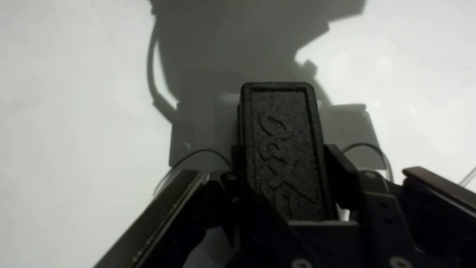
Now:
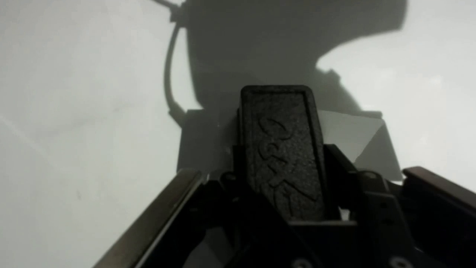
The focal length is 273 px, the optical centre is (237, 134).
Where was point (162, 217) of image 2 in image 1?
on the gripper
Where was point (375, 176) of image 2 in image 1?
on the gripper
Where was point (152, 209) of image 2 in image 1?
on the gripper
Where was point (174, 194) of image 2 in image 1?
on the gripper
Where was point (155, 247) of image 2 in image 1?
on the gripper
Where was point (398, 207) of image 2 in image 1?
on the gripper
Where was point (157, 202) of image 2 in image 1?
on the gripper
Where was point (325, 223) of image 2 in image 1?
on the gripper
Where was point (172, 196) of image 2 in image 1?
on the gripper
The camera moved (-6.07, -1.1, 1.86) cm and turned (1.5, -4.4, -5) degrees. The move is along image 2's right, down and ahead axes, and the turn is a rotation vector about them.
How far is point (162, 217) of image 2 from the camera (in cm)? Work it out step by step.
Match in image 1: it moves with the camera, so can't triangulate
Estimated depth ~ 9.5 cm
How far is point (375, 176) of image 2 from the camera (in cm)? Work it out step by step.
Match in image 1: it moves with the camera, so can't triangulate
Estimated depth ~ 12.5 cm
